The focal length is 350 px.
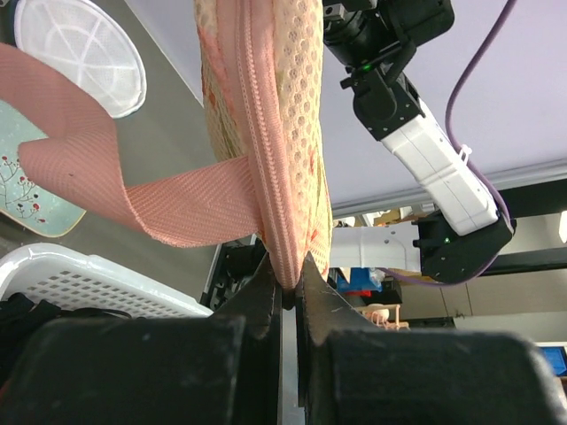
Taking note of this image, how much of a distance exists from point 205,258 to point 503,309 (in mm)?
4303

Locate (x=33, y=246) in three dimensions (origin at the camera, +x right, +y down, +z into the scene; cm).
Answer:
(-19.1, 2.5, 25.7)

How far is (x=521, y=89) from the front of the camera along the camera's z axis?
63.4 centimetres

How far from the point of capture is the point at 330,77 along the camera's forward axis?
667mm

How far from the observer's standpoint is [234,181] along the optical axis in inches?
4.28

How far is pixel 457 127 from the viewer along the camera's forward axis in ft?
2.345

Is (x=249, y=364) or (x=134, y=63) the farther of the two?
(x=134, y=63)

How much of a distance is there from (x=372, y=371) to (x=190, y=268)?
0.559m

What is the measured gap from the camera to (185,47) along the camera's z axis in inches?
25.05

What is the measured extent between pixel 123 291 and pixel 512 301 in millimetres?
4533

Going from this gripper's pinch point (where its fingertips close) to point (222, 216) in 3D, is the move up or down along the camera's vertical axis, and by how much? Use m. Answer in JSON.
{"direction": "up", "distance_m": 0.018}

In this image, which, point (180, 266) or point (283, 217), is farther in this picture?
point (180, 266)

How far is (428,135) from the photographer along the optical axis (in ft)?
1.276

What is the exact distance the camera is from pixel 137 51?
535mm

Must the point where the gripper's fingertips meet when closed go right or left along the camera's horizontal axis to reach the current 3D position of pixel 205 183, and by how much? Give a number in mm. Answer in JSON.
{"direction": "left", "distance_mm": 27}

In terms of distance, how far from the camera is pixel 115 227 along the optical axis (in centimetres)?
44.5

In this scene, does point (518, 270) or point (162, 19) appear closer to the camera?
point (162, 19)

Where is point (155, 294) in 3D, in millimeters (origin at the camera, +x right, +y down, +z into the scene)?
(-136, 83, 353)

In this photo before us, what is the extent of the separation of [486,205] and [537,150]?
0.436 metres

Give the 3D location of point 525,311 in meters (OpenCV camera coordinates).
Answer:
(2.611, 1.079, 3.759)

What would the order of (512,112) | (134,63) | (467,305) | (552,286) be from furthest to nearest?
(467,305) > (552,286) > (512,112) > (134,63)

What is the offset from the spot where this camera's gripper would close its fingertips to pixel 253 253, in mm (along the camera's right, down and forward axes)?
(-61, 52, 458)

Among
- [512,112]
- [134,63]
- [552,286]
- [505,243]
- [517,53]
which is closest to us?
[505,243]

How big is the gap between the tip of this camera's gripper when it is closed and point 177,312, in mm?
290

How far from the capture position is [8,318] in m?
0.285

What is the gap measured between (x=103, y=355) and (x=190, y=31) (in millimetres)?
694

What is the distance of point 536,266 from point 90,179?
460.9cm
